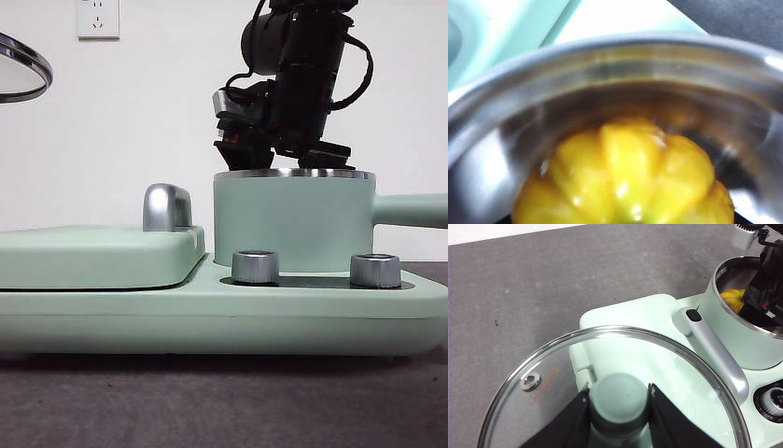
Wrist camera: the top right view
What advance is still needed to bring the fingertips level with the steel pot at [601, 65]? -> ~0.9 cm
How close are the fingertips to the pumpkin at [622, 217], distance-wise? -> ~2.9 cm
